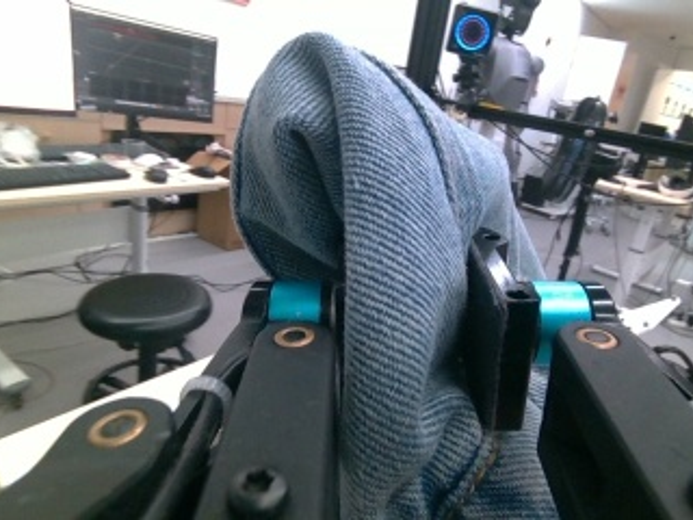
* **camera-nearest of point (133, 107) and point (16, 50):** point (16, 50)
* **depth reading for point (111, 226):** 6 feet
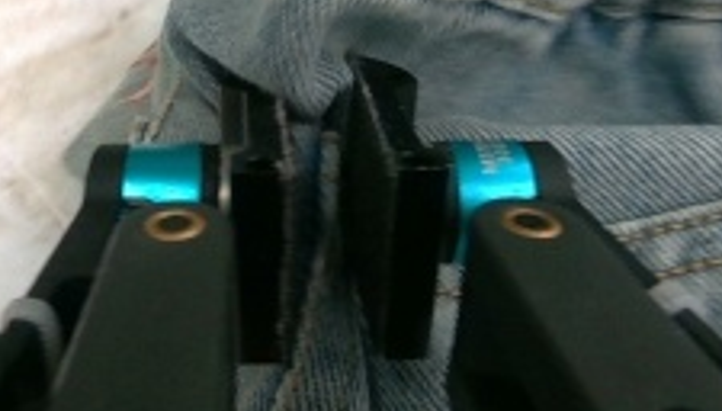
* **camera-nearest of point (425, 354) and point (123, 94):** point (425, 354)
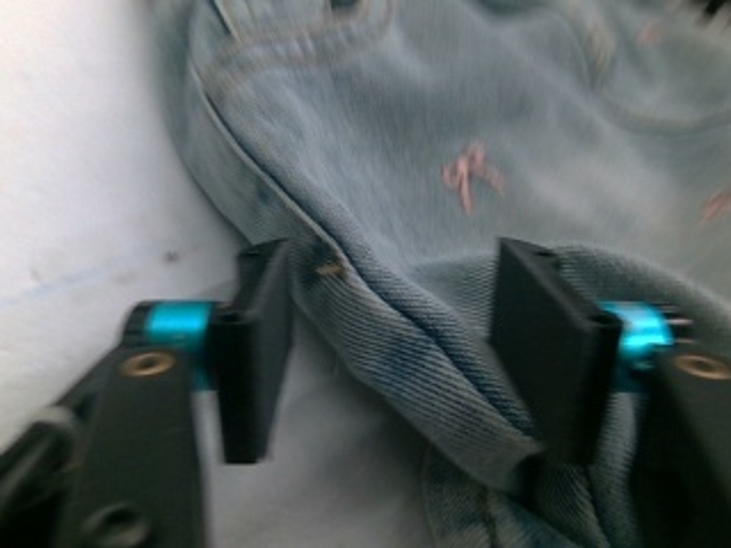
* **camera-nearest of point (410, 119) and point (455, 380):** point (455, 380)
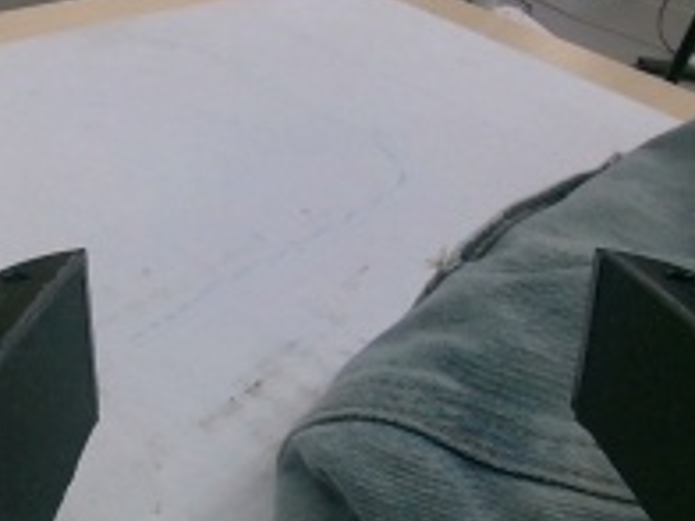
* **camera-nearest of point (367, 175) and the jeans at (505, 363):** the jeans at (505, 363)
